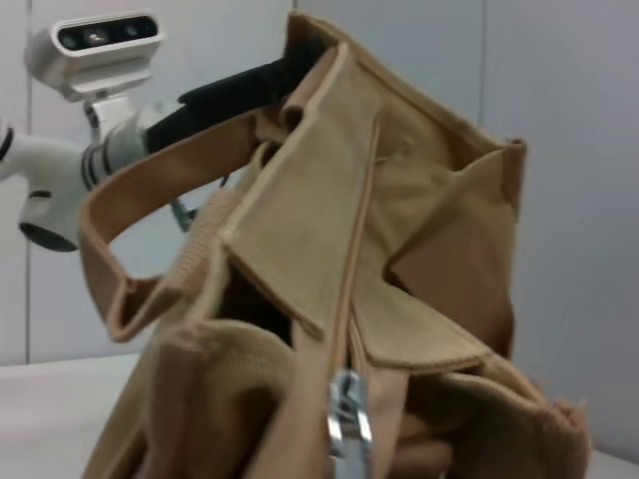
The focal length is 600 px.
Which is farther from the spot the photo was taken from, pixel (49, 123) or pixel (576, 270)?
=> Pixel (49, 123).
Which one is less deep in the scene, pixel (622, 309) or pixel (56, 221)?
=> Pixel (56, 221).
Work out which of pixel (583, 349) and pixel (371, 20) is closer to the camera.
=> Pixel (583, 349).
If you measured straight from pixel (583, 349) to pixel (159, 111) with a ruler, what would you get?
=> 49.5 centimeters.
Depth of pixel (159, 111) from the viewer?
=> 36.7 centimeters.
